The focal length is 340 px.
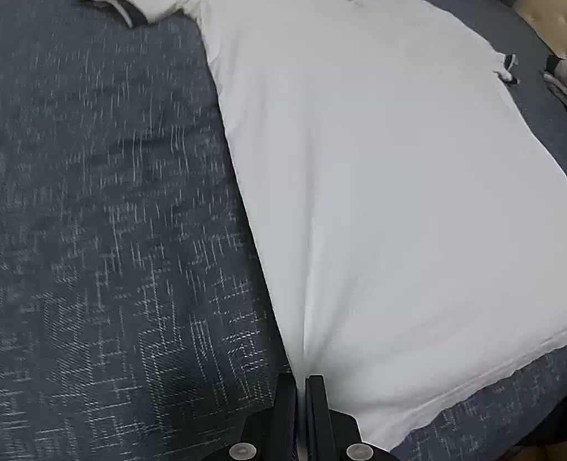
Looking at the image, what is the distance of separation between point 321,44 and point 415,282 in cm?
26.8

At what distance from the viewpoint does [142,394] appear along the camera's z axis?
15.1 cm

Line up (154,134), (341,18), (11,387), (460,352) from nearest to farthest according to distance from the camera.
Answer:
1. (11,387)
2. (460,352)
3. (154,134)
4. (341,18)

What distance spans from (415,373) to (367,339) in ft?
0.11

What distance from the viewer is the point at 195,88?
0.27 meters

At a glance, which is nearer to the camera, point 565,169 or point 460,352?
point 460,352

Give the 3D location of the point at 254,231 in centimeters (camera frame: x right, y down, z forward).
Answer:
(-1.6, 0.0, 19.8)

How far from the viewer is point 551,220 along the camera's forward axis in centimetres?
28.6

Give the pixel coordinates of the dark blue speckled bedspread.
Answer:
(47, 191)

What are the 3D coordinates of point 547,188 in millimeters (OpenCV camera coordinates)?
(310, -67, 316)

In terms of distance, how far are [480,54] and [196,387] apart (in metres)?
0.64

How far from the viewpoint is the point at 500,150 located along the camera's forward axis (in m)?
0.32

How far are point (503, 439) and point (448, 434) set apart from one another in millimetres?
68

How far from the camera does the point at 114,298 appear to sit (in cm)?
17.2

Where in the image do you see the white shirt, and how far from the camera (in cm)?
(380, 164), 24.6 cm

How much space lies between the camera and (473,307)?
0.658 ft

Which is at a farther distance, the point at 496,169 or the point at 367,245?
the point at 496,169

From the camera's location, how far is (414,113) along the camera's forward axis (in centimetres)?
29.7

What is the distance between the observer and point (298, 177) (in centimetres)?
21.7
